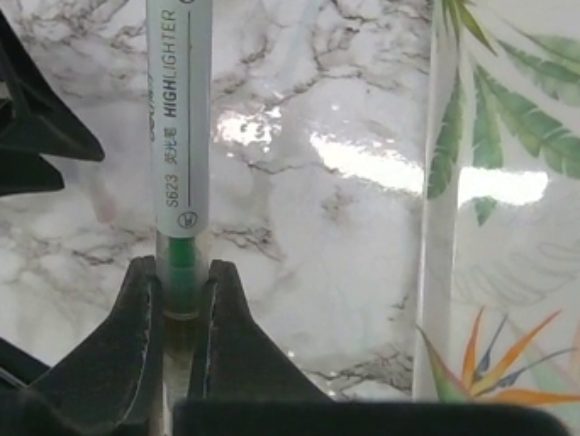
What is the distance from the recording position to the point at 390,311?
31.3cm

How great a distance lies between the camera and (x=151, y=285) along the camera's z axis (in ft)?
0.402

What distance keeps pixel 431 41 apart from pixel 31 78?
7.57 inches

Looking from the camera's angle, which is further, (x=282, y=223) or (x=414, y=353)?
(x=282, y=223)

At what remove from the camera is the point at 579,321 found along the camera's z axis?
0.281 m

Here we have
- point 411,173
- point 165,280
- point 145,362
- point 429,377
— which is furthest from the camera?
point 411,173

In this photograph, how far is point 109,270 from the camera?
0.372m

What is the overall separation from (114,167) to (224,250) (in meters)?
0.089

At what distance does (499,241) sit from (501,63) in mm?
80

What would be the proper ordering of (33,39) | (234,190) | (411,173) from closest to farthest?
1. (411,173)
2. (234,190)
3. (33,39)

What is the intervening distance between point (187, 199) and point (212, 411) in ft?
0.256

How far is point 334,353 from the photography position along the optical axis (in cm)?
32.0

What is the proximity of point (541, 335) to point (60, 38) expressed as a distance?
0.323 m

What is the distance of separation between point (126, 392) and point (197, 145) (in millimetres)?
44

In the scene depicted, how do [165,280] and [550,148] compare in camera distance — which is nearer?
[165,280]

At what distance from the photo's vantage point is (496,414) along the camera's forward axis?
1.45 inches

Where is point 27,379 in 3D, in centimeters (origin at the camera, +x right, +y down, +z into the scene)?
(-15.5, 9.6, 38.3)

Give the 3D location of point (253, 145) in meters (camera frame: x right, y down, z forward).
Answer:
(-0.020, -0.038, 0.350)

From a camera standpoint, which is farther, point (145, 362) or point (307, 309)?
point (307, 309)

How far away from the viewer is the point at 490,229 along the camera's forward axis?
298 millimetres

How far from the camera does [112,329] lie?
0.332 feet

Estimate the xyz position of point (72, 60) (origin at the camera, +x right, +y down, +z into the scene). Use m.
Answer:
(-0.137, -0.099, 0.403)

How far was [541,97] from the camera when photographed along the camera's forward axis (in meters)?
0.298
